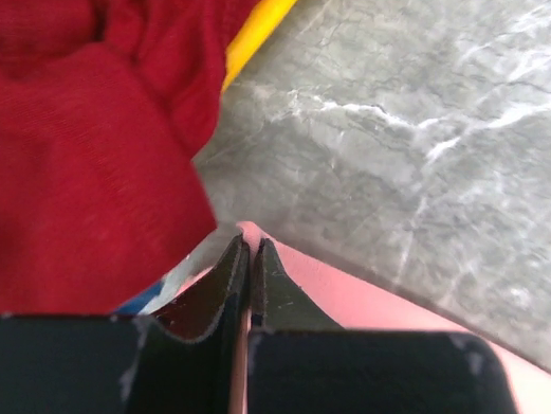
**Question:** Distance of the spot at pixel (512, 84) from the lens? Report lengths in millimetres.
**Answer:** 222

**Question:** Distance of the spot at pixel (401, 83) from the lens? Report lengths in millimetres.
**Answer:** 214

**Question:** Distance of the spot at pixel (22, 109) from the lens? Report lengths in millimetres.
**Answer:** 114

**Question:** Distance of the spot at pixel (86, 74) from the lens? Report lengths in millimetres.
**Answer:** 116

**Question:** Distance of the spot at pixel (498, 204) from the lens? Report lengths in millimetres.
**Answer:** 231

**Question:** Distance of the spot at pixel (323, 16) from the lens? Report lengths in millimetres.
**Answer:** 205

